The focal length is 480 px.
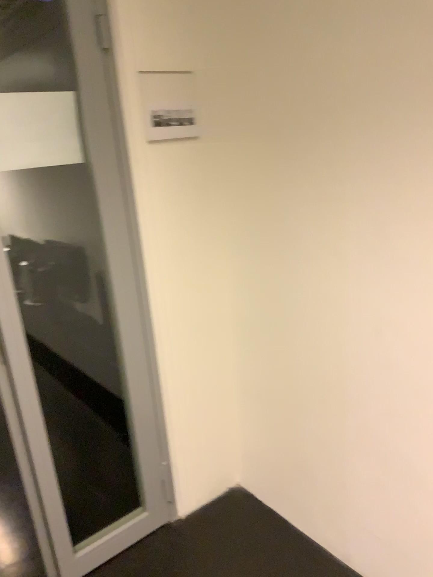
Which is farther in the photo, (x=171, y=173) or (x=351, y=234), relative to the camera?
(x=171, y=173)

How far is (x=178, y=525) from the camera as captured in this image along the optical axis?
1955 millimetres

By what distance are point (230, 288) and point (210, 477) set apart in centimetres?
85

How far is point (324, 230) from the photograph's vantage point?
1.42 meters

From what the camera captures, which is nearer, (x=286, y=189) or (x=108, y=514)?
(x=286, y=189)

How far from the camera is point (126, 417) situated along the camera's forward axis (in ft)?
6.02

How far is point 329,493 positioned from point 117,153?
53.8 inches

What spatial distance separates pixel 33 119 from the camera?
4.69 feet

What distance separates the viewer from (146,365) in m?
1.78

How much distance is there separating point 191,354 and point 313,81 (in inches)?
42.8

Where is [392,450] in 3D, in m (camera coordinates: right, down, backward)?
(0.53, 0.50, -1.44)

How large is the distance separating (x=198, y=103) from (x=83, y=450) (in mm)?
1818

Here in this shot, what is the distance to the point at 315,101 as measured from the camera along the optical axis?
4.36 ft

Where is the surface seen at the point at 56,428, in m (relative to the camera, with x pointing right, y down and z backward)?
(-0.90, 0.83, -2.73)

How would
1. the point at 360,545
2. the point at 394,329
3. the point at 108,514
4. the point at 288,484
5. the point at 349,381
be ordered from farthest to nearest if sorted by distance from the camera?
the point at 108,514 > the point at 288,484 > the point at 360,545 > the point at 349,381 > the point at 394,329

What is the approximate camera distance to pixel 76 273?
9.20 ft

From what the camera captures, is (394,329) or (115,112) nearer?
(394,329)

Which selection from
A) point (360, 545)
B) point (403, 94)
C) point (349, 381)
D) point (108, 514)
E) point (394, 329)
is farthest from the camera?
point (108, 514)

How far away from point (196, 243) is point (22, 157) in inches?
26.1

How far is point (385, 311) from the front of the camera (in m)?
1.34

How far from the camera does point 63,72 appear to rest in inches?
97.3

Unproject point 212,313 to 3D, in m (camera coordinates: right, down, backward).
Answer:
(-0.01, 0.12, -1.86)

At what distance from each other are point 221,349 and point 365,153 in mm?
957
